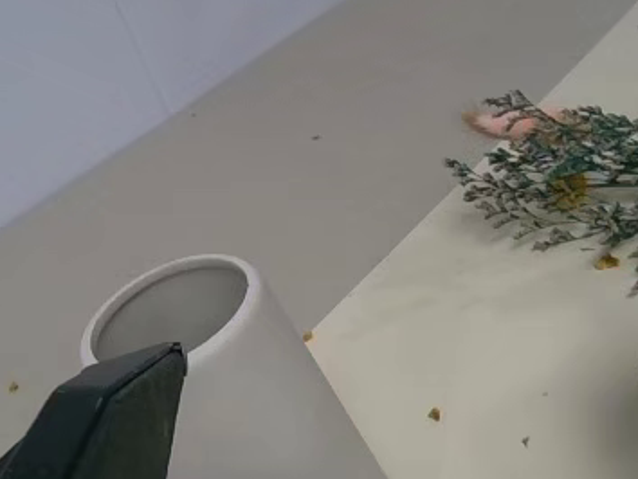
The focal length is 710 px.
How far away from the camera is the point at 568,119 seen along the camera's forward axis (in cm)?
38.3

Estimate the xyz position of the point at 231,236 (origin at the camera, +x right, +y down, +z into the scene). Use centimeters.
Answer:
(-6.3, -0.1, 52.0)

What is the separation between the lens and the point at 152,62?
752mm

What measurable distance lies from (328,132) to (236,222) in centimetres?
13.1

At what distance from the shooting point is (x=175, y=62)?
0.770 meters

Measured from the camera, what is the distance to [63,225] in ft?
2.078

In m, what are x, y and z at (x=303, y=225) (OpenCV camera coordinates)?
(-0.010, -0.008, 0.500)

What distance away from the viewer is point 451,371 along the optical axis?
339 mm

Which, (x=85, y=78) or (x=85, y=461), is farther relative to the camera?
(x=85, y=78)

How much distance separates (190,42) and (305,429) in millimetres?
644

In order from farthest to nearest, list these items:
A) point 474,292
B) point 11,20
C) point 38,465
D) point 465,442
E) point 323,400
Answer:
point 11,20, point 474,292, point 465,442, point 323,400, point 38,465

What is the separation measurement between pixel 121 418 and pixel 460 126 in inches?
19.65

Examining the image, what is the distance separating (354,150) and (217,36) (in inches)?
12.09

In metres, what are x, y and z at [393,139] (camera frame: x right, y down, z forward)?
(0.059, -0.077, 0.565)

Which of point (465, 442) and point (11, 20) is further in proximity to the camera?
point (11, 20)

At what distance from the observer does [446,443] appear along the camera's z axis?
0.992 ft

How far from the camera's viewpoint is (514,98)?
55.8 centimetres

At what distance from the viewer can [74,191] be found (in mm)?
691

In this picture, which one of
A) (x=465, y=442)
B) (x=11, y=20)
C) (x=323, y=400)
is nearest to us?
(x=323, y=400)

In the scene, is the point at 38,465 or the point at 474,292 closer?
the point at 38,465

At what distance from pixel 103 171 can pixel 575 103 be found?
44.1 centimetres

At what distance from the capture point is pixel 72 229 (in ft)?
2.044

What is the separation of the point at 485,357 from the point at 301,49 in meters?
0.565
